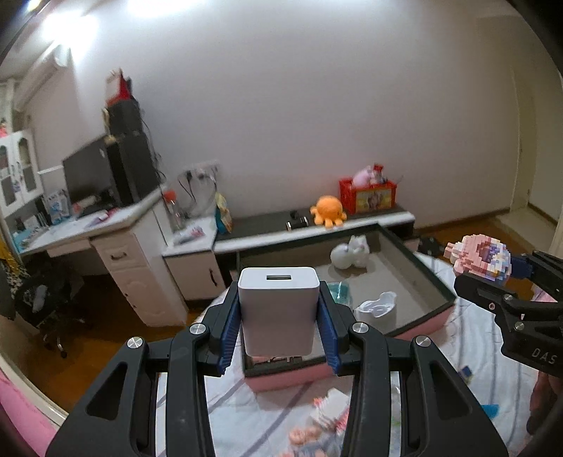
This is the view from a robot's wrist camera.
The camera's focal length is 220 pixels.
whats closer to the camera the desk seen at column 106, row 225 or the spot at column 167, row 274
The desk seen at column 106, row 225
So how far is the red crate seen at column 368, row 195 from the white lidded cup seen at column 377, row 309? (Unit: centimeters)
108.2 centimeters
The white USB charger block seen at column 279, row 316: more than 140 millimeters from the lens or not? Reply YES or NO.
NO
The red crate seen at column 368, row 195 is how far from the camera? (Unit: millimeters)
1182 millimeters
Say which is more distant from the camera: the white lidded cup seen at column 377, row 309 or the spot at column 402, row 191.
The spot at column 402, row 191
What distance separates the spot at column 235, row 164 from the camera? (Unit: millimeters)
1250 millimeters
